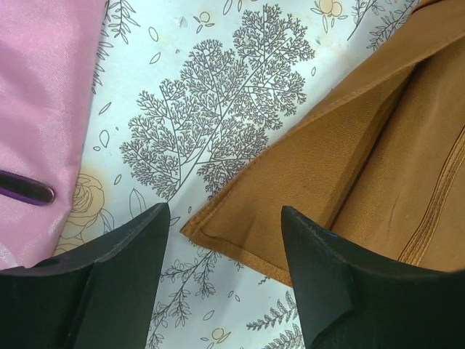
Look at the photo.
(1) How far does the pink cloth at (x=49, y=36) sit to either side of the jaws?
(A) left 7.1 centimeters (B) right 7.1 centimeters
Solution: (A)
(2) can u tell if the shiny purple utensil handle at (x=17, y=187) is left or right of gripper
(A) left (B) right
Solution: (A)
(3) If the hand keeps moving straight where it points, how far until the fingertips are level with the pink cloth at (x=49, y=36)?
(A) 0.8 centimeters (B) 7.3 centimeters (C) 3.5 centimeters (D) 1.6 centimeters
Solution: (C)
